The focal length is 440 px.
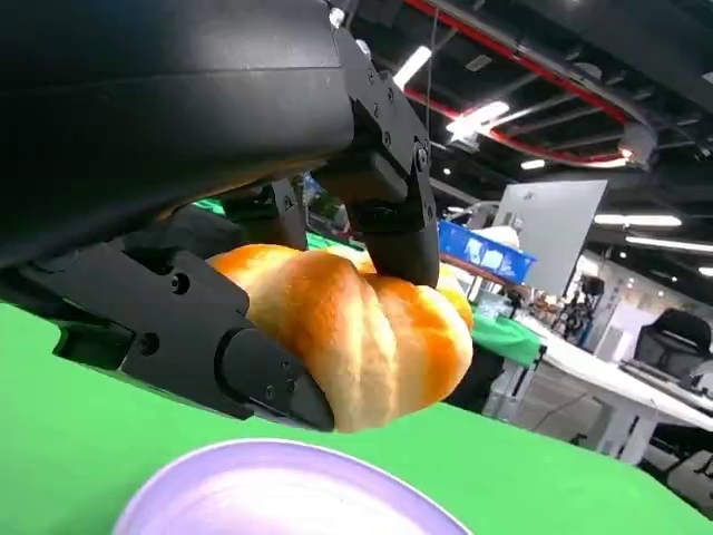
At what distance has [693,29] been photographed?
125.76 inches

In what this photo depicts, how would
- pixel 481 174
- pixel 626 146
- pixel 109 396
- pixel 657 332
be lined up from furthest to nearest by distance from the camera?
1. pixel 481 174
2. pixel 626 146
3. pixel 657 332
4. pixel 109 396

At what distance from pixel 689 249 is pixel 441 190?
3303 millimetres

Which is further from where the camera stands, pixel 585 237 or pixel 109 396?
pixel 585 237

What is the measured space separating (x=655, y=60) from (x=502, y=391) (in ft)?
12.052

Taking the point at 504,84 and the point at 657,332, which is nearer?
the point at 657,332

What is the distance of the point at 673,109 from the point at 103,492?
206.79 inches

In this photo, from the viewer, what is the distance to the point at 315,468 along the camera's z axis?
0.272 meters

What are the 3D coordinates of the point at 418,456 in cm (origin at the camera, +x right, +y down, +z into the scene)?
(5.0, 16.9, 39.4)

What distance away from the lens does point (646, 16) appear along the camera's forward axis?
126.57 inches

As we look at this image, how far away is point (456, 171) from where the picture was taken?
22.323 ft

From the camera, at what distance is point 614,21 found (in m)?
3.296

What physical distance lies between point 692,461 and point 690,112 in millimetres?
3119

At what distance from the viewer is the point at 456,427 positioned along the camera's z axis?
19.93 inches

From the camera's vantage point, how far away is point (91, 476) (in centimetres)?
22.2

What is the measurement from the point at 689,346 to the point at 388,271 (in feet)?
11.192

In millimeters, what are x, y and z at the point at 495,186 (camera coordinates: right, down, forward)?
(2071, -1293, 6855)

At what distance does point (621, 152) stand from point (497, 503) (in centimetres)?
523.9

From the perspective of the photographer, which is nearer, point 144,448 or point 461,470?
point 144,448

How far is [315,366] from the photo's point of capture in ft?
0.384

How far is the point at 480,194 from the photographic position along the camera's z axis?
22.714 feet

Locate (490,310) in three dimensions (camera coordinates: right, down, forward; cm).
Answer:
(28.6, 9.3, 98.2)

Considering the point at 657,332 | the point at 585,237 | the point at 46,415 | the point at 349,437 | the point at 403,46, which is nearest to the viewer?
the point at 46,415
